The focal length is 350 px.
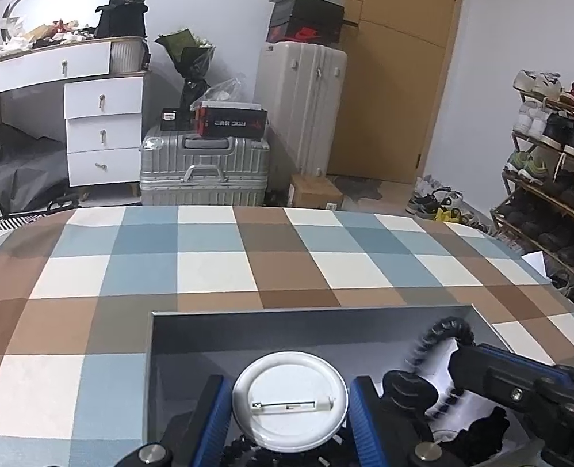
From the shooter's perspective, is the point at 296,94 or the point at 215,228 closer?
the point at 215,228

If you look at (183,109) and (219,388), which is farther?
(183,109)

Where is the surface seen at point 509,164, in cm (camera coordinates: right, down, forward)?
(100.0, -35.8, 137.0)

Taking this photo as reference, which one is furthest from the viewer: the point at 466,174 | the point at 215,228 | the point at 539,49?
the point at 466,174

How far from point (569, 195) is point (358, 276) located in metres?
1.355

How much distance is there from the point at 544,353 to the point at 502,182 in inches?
69.21

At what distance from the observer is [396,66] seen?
6.371 ft

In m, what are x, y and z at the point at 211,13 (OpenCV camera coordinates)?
(-0.372, -1.135, 1.521)

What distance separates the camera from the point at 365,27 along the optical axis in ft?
5.847

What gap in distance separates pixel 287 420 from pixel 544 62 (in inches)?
81.44

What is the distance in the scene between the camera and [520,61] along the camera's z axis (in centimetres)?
148.3

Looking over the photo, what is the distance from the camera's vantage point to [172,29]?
1.505 meters

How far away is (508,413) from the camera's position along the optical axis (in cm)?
14.3

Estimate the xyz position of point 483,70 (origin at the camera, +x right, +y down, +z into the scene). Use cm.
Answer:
(116.0, -104.6, 174.9)

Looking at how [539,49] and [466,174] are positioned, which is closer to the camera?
[539,49]

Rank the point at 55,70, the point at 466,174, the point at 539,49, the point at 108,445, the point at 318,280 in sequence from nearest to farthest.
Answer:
the point at 108,445 → the point at 318,280 → the point at 55,70 → the point at 539,49 → the point at 466,174

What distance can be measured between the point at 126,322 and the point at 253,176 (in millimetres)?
1126

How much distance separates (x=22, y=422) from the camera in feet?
0.434

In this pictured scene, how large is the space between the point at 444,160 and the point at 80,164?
2.056 meters

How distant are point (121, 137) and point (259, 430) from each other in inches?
58.06

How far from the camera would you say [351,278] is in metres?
0.317

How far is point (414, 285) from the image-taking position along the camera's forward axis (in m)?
0.328

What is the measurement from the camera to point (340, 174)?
2.184 metres
